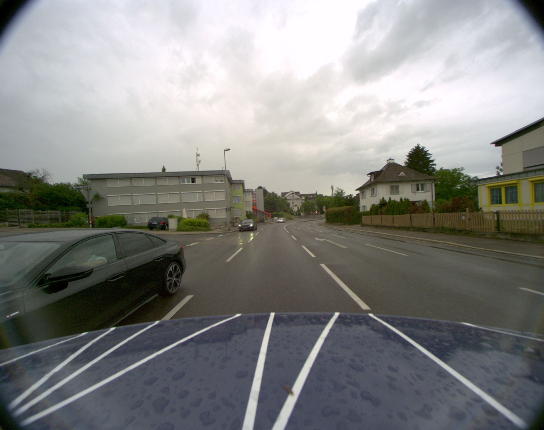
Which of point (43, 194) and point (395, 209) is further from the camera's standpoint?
point (43, 194)

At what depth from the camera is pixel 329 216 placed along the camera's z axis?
1469 inches

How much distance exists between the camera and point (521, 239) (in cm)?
787

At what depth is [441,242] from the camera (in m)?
9.61

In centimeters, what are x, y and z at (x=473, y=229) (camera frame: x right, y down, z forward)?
(1037, 64, 990)

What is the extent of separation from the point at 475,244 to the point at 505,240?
120 cm

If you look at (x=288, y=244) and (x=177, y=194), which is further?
(x=177, y=194)

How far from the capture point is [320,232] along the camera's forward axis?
19.2 m

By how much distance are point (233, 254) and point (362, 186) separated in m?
34.9

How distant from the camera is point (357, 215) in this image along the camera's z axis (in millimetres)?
26274

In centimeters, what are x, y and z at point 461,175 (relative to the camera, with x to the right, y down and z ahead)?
(3488, -762, 3533)

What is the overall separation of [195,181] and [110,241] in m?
38.2

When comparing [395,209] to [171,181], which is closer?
[395,209]

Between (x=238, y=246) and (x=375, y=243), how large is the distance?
7.87m

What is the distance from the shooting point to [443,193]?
38.4 m

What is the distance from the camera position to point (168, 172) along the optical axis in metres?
33.5

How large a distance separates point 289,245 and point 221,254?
159 inches

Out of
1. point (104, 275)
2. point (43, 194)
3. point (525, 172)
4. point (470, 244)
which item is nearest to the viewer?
point (104, 275)

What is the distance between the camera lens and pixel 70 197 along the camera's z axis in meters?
28.9

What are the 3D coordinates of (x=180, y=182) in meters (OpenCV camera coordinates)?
(-16.59, -6.13, 34.27)

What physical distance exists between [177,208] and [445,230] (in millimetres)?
35719

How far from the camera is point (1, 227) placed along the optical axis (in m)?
20.0

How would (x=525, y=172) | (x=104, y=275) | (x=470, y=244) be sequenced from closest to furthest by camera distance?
(x=104, y=275) < (x=470, y=244) < (x=525, y=172)
